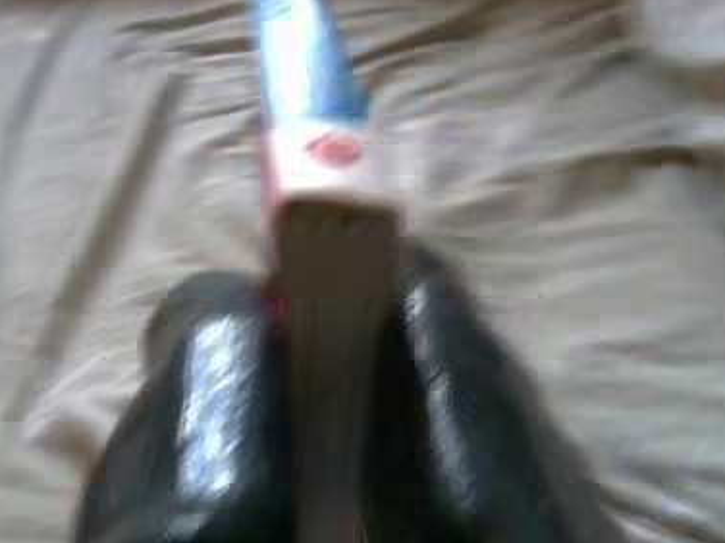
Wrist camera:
How far back from the surface at (x=691, y=305) is the surface at (x=697, y=81) along the optical axis?
A) 136 mm
B) 77 mm
B
Kindly provide the distance between the surface at (x=700, y=14) and the surface at (x=592, y=276).
A) 359 mm
B) 185 mm
B
How far is the surface at (x=4, y=143) from me, looking through this camera?
A) 671 mm
B) 344 mm
A
How much distance separates the camera from the surface at (x=592, y=276)?
A) 430 mm
B) 244 mm
C) 138 mm
D) 78 mm
A
Which is closer to the camera if you compare the surface at (x=700, y=14) and the surface at (x=423, y=345)?
A) the surface at (x=700, y=14)
B) the surface at (x=423, y=345)
B
Range to the surface at (x=164, y=191)?
A) 1179 mm
B) 565 mm
B
Give an estimate of the distance between the surface at (x=423, y=345) and the surface at (x=4, y=143).
A) 696 mm
B) 1027 mm
A
